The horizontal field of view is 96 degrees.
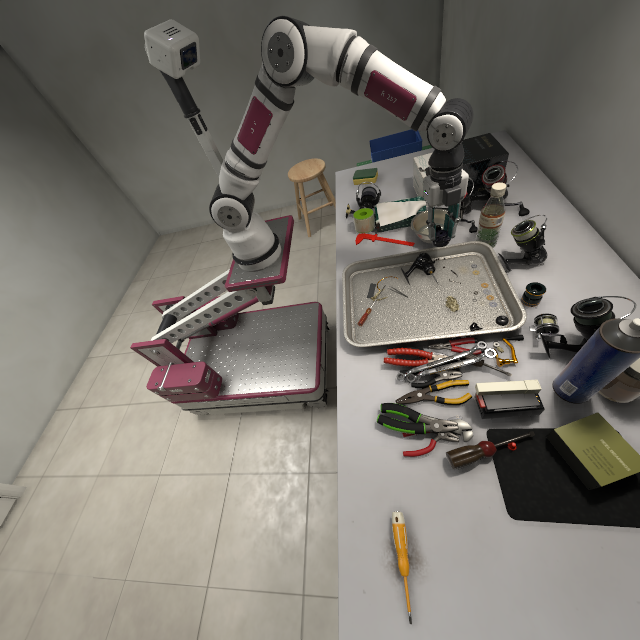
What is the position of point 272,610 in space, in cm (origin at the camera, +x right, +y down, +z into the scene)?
(-17.4, 106.5, 105.3)

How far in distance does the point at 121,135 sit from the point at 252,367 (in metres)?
2.31

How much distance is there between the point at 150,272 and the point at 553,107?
292.5 cm

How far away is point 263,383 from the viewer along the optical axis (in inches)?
53.56

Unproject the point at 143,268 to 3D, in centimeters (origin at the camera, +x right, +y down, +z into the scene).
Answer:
(-169.4, -49.4, 275.6)

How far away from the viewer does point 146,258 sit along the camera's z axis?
9.376 ft

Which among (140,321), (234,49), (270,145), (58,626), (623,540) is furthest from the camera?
(140,321)

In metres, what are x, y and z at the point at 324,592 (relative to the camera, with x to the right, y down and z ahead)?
(0.016, 0.993, 1.046)

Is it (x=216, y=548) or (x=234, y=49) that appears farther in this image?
(x=234, y=49)

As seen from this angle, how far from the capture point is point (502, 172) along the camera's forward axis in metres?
0.81

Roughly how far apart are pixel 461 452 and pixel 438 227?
54.1cm

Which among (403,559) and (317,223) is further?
(317,223)

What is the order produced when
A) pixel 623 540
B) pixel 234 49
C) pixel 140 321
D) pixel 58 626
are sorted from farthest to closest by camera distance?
1. pixel 140 321
2. pixel 234 49
3. pixel 58 626
4. pixel 623 540

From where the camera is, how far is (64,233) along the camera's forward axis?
7.005ft

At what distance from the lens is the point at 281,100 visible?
0.61 m

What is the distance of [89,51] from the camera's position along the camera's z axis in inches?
75.21

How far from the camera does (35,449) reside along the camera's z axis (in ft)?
5.84

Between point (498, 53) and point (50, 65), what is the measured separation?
278.2cm

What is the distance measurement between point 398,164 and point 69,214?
96.32 inches

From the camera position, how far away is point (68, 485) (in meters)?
1.57

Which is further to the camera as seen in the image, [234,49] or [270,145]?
[234,49]

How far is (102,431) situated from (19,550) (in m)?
0.59

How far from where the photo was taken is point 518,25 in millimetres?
993
